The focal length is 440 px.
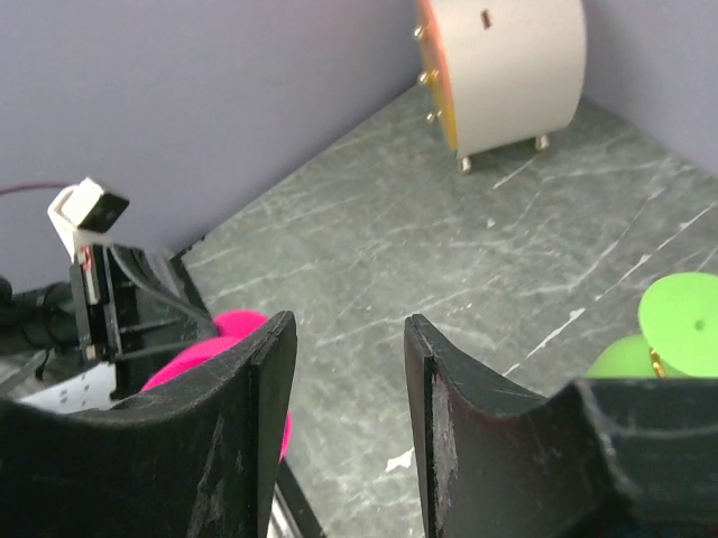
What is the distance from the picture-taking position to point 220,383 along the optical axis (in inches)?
3.41

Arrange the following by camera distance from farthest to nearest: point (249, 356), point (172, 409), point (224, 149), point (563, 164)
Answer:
point (224, 149) > point (563, 164) > point (249, 356) > point (172, 409)

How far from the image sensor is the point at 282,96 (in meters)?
0.733

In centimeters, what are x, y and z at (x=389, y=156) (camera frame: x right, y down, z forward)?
(3.9, -19.2, 77.3)

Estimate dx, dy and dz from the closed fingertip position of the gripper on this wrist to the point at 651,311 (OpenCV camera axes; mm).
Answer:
(189, 13, 136)

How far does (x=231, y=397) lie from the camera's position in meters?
0.088

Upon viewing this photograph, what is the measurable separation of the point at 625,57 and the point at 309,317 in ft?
1.935

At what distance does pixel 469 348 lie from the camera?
587 millimetres

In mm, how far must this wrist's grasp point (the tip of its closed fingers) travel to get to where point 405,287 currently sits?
505

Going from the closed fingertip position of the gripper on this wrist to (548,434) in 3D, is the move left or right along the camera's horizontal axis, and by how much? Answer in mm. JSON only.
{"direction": "right", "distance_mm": 21}

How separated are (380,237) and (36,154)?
0.490m

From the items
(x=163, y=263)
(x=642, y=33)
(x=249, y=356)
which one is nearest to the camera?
(x=249, y=356)

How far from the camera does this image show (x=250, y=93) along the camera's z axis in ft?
2.287

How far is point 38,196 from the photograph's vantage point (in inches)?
24.52

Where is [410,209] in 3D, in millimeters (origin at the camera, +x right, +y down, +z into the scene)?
(69, -91, 711)

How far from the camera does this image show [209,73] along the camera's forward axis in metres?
0.638

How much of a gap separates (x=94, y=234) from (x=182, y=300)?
97 mm

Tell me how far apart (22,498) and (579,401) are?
51mm

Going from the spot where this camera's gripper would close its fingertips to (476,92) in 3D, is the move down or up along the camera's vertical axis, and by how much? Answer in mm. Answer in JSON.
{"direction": "up", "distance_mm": 230}

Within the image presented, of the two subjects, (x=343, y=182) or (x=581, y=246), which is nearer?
(x=581, y=246)

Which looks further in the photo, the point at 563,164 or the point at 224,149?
the point at 224,149

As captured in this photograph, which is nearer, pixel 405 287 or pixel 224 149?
pixel 405 287

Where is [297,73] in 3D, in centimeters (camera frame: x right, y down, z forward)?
(-11.4, -31.6, 72.0)

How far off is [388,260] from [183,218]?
0.386 meters

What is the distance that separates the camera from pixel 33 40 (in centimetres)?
50.3

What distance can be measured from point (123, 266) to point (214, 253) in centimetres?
40.9

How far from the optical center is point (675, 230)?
23.10 inches
